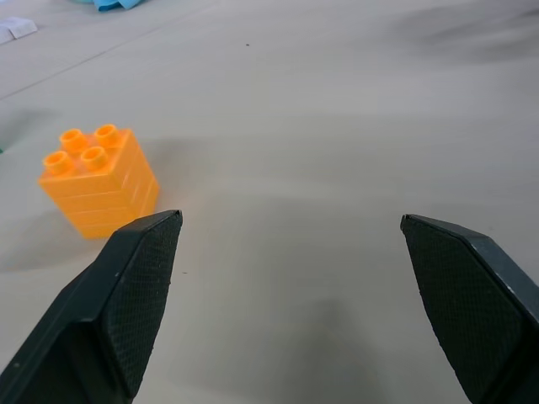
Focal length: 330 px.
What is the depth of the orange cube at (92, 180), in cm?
14.2
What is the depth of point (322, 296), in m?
0.114
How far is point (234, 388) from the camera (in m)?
0.093
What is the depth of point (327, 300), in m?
0.113
